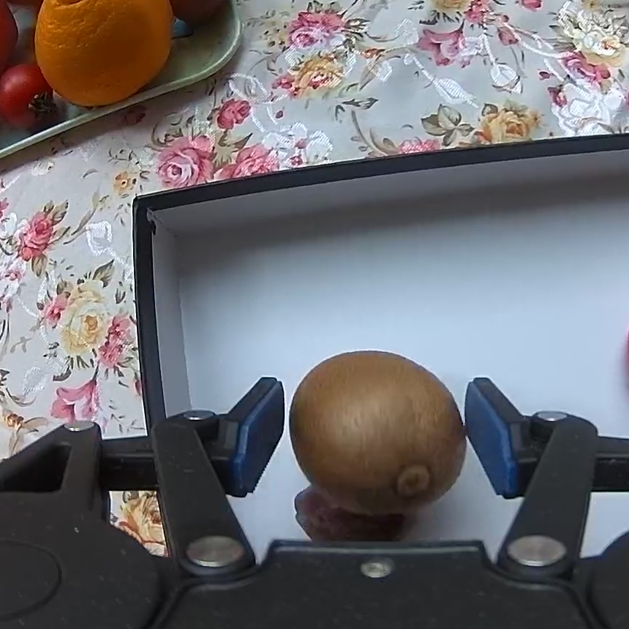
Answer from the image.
width check, the brown kiwi @ (379, 438) vs 2 centimeters: is it wider Answer: Yes.
The brown kiwi @ (379, 438) — depth in cm? Round it. Answer: 12
